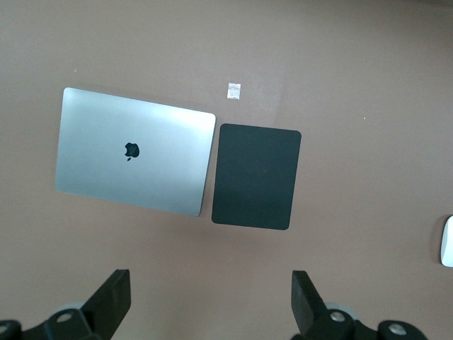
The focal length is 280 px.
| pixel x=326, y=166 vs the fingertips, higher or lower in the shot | Higher. |
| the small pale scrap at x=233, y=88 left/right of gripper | Right. |
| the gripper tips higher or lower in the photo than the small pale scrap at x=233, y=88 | Lower. |
